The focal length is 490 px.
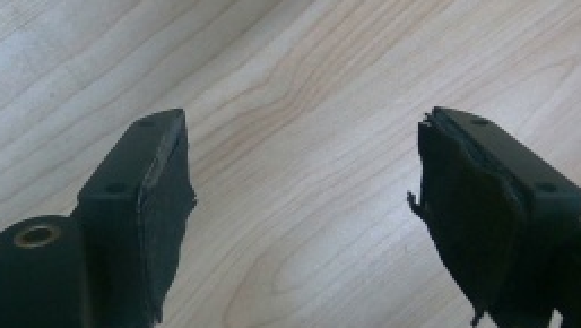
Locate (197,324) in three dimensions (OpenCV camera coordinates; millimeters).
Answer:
(-33, 58, 176)

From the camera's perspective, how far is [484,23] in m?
0.20

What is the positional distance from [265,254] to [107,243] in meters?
0.11

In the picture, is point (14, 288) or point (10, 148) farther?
point (10, 148)

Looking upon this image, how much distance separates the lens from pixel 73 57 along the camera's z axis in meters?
0.17

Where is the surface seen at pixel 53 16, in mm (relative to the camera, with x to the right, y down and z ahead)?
(-86, -53, 173)

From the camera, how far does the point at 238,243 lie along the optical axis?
179 millimetres

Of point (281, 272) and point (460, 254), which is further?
point (281, 272)

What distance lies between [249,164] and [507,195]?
0.11 m

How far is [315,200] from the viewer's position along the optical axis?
0.18m

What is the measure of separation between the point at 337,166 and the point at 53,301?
13.5 cm

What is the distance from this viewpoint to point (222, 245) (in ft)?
0.58

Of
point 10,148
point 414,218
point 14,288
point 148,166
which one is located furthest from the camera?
point 414,218

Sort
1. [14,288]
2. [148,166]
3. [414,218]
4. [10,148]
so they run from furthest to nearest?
[414,218] → [10,148] → [148,166] → [14,288]

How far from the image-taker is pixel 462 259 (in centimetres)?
9.7

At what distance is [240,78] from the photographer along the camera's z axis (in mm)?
182

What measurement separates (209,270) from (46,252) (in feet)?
0.36

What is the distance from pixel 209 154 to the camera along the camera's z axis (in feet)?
0.59

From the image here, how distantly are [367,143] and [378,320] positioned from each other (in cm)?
6.7

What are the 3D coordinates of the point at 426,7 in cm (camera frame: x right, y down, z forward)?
(5.3, -6.1, 19.3)

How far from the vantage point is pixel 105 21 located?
0.17 metres

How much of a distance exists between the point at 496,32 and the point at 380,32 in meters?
0.05

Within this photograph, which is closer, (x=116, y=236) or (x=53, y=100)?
(x=116, y=236)
